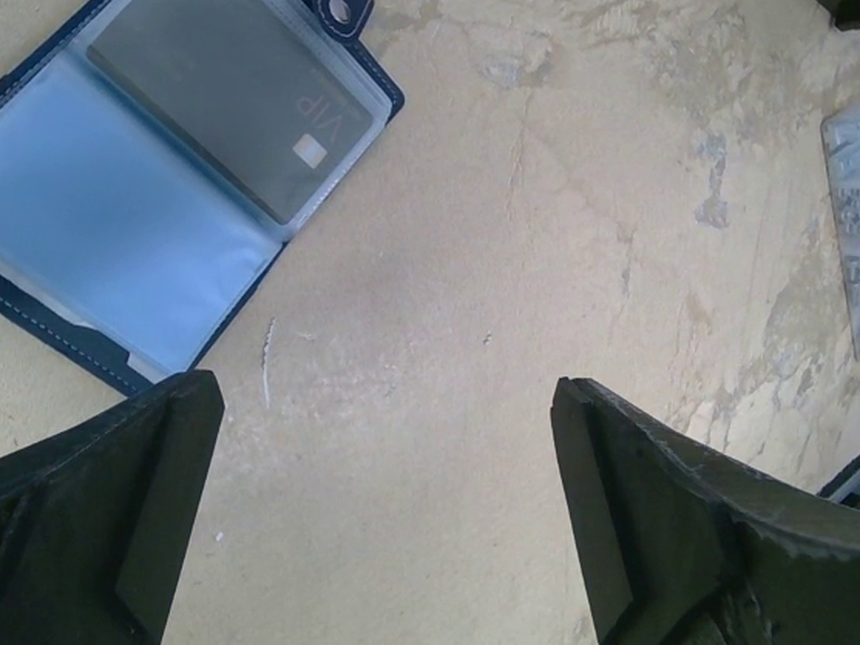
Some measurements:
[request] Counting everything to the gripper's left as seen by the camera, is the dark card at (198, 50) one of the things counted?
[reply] yes
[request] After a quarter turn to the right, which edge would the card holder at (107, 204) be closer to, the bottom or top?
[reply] top
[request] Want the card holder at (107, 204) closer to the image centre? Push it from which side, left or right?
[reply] left
